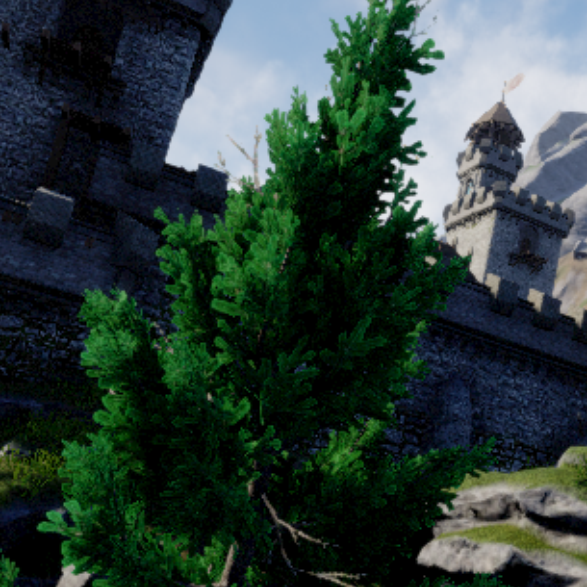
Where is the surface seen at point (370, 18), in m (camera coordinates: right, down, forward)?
(0.59, -2.08, 4.93)

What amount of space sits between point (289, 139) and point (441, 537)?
13.3 metres

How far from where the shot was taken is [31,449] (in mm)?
16263

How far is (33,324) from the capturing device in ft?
77.1

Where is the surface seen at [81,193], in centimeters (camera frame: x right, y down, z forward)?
(-902, -417, 2680)

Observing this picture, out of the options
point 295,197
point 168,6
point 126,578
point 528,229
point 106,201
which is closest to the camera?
point 126,578

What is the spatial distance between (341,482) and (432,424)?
27672 millimetres

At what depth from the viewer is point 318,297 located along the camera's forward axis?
4336 millimetres

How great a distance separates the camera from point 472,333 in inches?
1308

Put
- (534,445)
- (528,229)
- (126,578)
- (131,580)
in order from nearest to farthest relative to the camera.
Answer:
(131,580) → (126,578) → (534,445) → (528,229)

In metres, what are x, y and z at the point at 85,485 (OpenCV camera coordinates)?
(-1.17, 1.09, 3.38)

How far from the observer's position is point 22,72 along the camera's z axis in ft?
95.6

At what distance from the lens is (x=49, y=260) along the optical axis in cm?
2361

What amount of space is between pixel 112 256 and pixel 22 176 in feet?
25.3

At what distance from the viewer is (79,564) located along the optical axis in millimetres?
3549

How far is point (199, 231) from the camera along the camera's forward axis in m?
5.20

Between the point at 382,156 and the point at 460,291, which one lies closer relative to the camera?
the point at 382,156

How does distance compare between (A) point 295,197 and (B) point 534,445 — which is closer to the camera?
(A) point 295,197

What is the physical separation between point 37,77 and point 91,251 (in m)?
10.6

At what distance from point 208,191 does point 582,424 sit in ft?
77.7

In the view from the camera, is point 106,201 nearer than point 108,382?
No

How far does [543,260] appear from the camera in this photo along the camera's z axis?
70.8 m

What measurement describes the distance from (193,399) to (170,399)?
144mm
